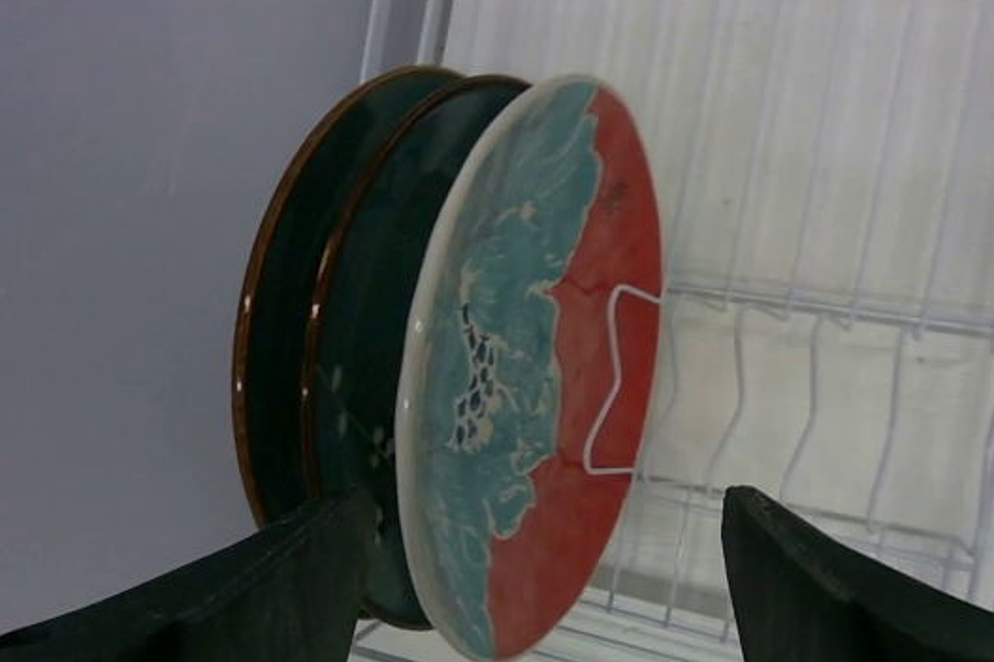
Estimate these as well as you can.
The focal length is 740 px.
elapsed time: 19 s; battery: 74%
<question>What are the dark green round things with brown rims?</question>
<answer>Plates</answer>
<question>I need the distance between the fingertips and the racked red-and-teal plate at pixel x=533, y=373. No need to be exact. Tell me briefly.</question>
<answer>Around 128 mm to the racked red-and-teal plate at pixel x=533, y=373.</answer>
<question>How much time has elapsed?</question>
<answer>19 seconds</answer>
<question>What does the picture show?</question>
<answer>Three plates stand upright in a white wire rack, with two dark gripper fingers at the bottom of the view.</answer>
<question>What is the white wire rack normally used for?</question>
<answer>Holding or drying dishes</answer>
